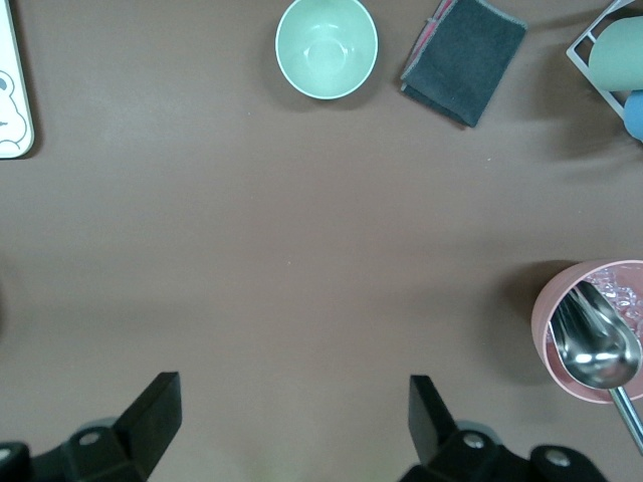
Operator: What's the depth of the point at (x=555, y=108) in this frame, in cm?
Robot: 51.5cm.
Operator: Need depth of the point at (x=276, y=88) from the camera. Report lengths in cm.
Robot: 50.8cm.
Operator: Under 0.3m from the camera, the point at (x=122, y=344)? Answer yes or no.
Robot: No.
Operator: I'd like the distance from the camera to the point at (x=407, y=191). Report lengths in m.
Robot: 0.537m.
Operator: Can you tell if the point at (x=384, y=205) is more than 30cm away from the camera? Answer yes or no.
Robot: Yes.
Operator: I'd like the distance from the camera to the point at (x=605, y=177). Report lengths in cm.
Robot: 53.4cm.
